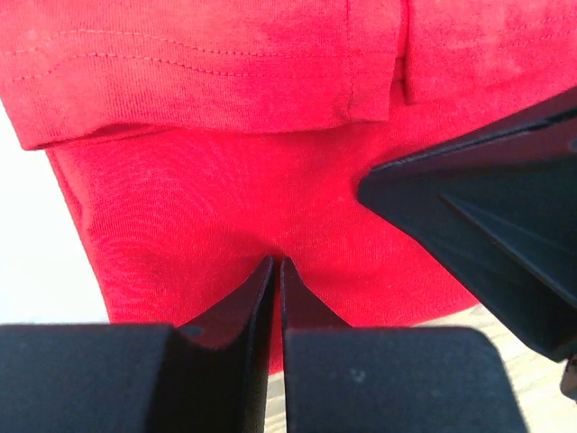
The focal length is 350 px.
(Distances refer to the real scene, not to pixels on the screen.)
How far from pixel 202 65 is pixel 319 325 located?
0.081m

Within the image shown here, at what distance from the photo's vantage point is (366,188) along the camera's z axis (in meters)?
0.133

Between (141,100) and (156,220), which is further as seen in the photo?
(156,220)

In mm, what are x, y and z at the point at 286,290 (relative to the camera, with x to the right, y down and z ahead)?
(-1, 20, 104)

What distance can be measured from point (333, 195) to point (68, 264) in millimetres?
106

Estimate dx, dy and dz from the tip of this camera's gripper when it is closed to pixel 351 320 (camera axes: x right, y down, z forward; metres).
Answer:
(0.034, 0.028, 0.015)

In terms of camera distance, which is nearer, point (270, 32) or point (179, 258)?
point (270, 32)

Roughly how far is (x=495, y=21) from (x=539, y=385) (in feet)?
0.760

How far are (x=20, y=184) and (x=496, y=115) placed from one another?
19.0 cm

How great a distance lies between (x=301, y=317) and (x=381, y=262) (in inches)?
3.35

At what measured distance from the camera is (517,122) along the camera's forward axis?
0.092 m

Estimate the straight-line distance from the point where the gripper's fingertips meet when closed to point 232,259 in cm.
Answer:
1.9

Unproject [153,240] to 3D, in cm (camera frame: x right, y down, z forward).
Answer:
(-5.0, 0.7, 12.9)

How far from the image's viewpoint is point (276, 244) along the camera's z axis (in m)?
0.146

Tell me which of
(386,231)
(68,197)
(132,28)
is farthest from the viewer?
(386,231)

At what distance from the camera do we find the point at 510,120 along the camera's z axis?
95 mm

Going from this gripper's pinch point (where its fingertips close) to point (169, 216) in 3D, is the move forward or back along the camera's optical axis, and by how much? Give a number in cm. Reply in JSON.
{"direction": "back", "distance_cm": 2.0}

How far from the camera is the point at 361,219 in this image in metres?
0.151

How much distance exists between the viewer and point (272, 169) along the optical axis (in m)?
0.134

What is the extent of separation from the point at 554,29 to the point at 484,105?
1.41 inches

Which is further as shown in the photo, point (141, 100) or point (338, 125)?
point (338, 125)

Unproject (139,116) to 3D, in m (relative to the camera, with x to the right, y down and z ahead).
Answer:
(-0.044, -0.030, 0.103)

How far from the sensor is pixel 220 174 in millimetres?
130

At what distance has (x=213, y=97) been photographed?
0.355ft

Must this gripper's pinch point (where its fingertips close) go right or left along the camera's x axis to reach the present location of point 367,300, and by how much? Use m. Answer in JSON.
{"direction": "right", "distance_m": 0.042}

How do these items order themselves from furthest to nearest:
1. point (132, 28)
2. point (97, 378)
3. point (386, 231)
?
point (386, 231) > point (132, 28) > point (97, 378)

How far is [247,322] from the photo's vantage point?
0.081m
